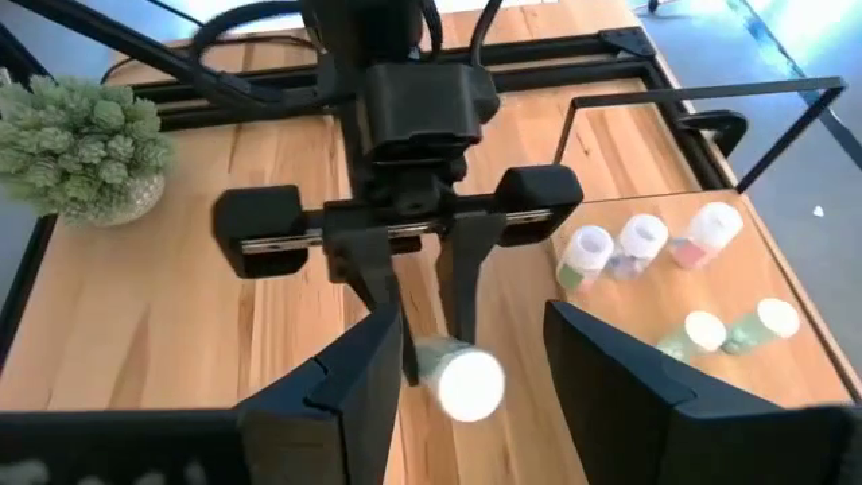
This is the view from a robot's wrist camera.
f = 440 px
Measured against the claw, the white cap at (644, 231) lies right.
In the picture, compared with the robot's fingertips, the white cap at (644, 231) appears higher.
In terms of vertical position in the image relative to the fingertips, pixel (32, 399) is further down.
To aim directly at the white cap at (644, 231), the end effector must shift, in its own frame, down.
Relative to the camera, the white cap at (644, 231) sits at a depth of 0.343 m.
